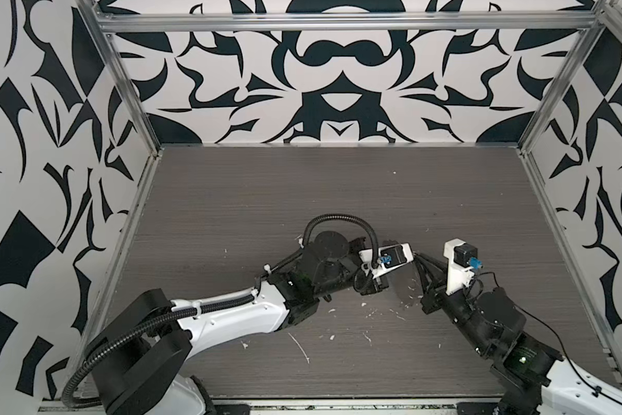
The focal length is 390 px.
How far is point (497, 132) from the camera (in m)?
1.250
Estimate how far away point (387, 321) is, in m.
0.894
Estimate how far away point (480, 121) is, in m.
1.227
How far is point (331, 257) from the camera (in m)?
0.600
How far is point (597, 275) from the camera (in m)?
0.964
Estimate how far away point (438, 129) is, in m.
1.248
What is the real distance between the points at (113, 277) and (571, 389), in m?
0.997
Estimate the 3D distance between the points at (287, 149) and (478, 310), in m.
0.825
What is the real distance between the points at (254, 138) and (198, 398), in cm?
80.9
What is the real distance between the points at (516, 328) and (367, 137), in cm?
81.1
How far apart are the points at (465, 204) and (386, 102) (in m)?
0.370
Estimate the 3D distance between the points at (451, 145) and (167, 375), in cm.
109.2
